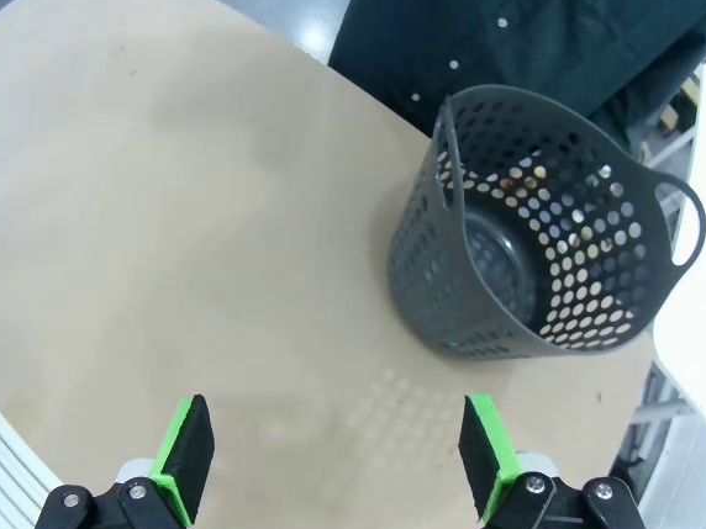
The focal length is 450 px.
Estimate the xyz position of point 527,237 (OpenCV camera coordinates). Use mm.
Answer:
(210, -34, 511)

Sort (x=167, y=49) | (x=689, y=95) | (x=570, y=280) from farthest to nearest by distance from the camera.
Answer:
(x=689, y=95)
(x=167, y=49)
(x=570, y=280)

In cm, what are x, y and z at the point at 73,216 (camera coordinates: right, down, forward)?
(-31.1, -5.7, 43.0)

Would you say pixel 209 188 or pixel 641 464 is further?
pixel 641 464

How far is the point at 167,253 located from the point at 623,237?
18.39 inches

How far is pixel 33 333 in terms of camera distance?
379mm

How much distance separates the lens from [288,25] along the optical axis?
173.3 cm

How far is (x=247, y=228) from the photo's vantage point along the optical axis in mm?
471

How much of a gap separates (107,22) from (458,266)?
0.615 metres

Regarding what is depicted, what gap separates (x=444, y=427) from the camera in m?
0.445

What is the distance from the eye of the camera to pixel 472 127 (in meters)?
0.408

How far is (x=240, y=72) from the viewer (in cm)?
54.3

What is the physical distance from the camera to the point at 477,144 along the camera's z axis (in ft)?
1.436

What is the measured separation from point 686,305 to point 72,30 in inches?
42.39

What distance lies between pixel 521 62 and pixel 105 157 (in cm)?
50.8

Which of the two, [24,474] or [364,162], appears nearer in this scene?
[24,474]

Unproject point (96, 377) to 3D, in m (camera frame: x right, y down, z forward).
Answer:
(-0.253, 0.110, 0.382)

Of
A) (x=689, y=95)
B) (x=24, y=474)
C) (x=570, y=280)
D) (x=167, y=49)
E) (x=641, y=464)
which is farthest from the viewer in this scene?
(x=689, y=95)

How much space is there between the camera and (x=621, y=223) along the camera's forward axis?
0.388 metres

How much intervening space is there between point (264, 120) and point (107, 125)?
198mm

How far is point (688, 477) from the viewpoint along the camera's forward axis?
48.96 inches

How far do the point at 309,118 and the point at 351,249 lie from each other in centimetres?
18.1
